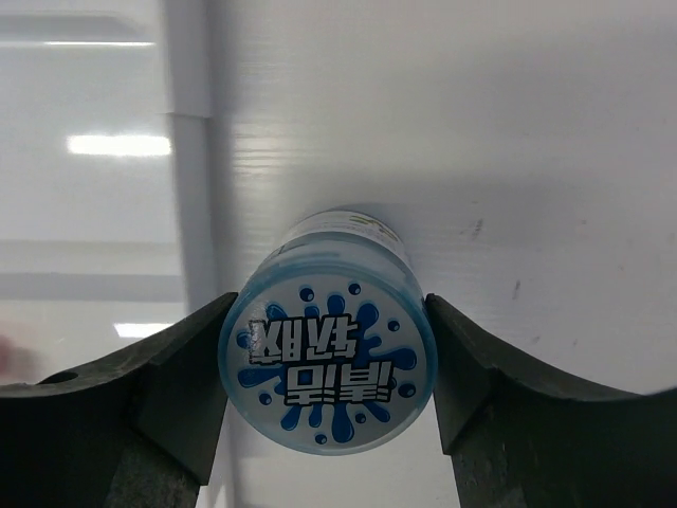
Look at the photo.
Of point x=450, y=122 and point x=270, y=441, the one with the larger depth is point x=270, y=441.
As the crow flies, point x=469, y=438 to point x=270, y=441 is 6.4 inches.
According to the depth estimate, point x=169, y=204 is 7.3 inches from the camera.
